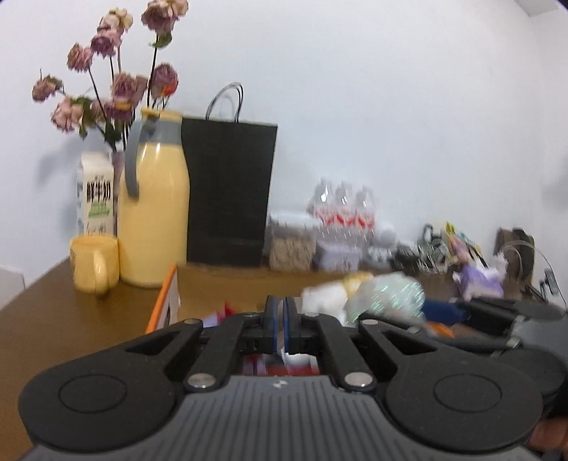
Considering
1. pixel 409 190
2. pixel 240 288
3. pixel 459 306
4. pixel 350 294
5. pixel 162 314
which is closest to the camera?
pixel 459 306

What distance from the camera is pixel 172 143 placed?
42.2 centimetres

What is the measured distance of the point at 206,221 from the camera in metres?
0.568

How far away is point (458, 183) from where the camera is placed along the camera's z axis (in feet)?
2.652

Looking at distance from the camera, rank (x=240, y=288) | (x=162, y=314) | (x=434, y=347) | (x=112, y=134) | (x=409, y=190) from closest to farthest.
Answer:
1. (x=434, y=347)
2. (x=162, y=314)
3. (x=240, y=288)
4. (x=112, y=134)
5. (x=409, y=190)

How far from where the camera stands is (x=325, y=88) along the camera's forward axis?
2.145ft

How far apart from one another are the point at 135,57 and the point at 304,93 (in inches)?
18.81

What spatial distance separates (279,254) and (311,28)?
2.086 ft

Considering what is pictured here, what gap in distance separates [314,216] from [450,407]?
2.122 ft

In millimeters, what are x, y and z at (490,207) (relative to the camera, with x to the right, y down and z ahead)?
(862, -101, 873)

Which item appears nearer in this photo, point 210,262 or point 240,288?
point 240,288

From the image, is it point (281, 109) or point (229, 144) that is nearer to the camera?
point (229, 144)

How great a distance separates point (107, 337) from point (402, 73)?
961mm

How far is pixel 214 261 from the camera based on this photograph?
584 millimetres

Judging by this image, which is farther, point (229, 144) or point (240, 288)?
point (229, 144)

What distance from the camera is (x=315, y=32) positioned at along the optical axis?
0.605 m

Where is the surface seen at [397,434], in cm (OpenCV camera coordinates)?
(2.3, 4.1, 3.8)

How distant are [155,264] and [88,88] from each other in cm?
56.1

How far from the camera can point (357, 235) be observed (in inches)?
28.12

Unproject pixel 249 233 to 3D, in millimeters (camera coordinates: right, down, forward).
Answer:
(-76, 7, 590)

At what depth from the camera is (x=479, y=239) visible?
2.923 ft

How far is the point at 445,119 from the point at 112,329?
3.421 ft

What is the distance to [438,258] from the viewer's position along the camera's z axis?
741mm
